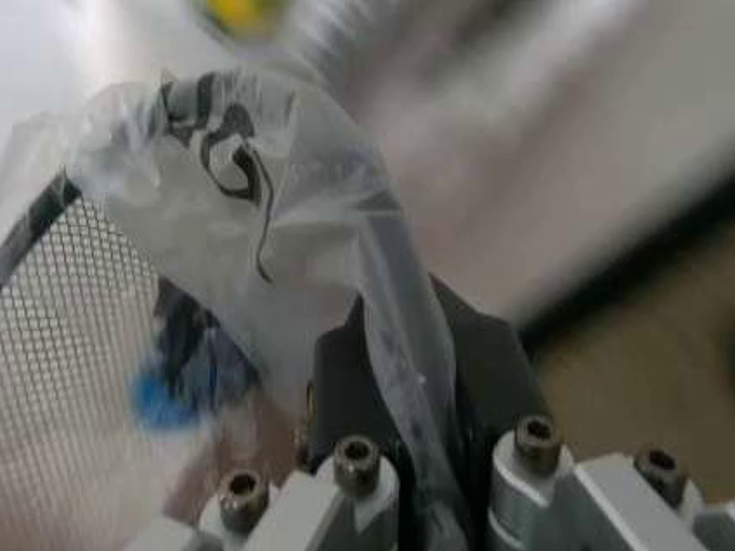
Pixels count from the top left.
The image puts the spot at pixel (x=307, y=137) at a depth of 13 cm.
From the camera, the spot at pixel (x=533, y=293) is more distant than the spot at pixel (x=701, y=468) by 11 cm.
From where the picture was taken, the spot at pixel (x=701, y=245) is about 45 cm away.
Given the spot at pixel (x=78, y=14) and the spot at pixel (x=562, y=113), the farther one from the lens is the spot at pixel (x=562, y=113).
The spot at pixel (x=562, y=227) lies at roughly 46 cm from the camera.
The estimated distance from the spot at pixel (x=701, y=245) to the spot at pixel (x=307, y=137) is 42 cm.
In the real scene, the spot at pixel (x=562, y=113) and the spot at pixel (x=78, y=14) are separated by 32 cm, point to point.
